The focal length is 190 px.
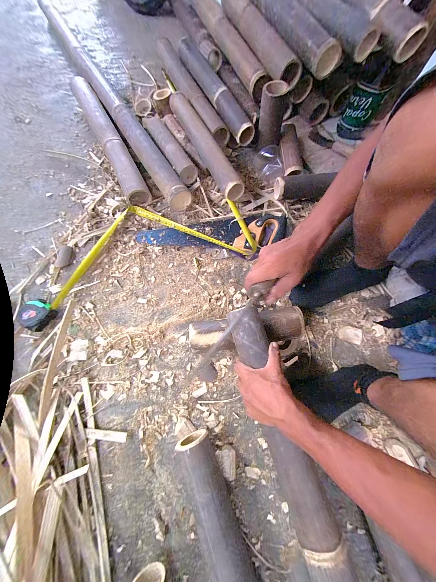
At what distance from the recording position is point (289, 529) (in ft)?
1.314

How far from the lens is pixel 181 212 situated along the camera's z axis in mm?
619

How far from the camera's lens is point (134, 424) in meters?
0.460

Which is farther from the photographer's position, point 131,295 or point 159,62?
point 159,62

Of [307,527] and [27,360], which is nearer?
[307,527]

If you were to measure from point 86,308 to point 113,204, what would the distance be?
0.357 meters

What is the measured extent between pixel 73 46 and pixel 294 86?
983 millimetres

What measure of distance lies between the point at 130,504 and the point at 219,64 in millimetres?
1360

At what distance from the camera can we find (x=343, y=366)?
0.478 m

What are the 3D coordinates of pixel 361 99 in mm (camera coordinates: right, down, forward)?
(450, -602, 591)

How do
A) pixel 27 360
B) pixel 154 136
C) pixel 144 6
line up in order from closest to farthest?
pixel 27 360
pixel 154 136
pixel 144 6

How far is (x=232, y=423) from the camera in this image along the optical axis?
1.498 feet

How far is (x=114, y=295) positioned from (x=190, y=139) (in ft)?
1.910

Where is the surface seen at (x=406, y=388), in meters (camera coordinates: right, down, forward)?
(0.248, 0.127, 0.248)

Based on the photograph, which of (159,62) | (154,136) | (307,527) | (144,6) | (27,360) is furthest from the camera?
(144,6)

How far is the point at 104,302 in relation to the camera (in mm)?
551

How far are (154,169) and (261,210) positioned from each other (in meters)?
0.353

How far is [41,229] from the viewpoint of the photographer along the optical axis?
626 mm

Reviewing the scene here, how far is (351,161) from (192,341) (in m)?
0.466

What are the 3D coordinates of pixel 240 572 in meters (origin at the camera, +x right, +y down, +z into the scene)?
(0.043, 0.539, 0.362)

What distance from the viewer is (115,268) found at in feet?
1.899

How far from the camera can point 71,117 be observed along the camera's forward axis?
0.765 m

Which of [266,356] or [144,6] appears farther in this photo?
[144,6]
